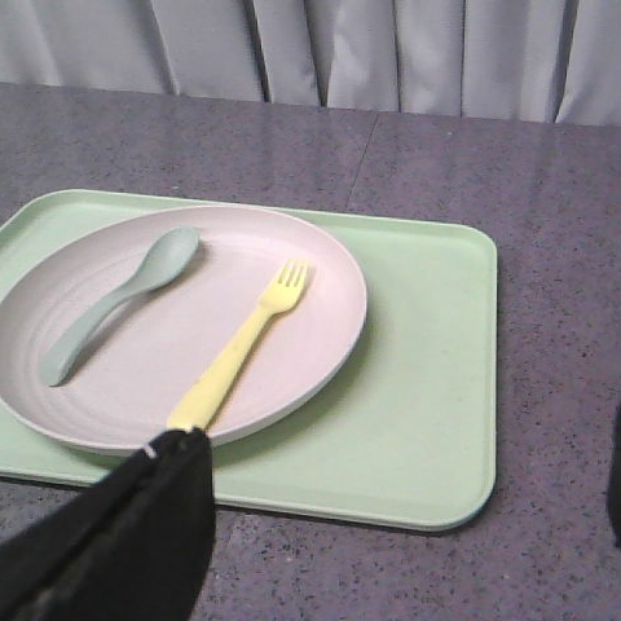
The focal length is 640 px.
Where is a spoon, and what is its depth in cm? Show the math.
Location: (170, 252)
Edges: (43, 381), (195, 229)
Apparent span = √((195 - 43)² + (381 - 229)²) = 215 px
Actual span ≈ 14.8 cm
Distance = focal length × actual span / apparent span = 640 × 14.8 / 215 = 44.1 cm
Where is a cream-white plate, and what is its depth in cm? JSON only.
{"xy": [158, 342], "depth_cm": 41.2}
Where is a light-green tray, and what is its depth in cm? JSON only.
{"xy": [391, 446], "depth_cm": 35.3}
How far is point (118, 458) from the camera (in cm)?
34.3
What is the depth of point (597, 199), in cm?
56.9
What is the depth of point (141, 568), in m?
0.089
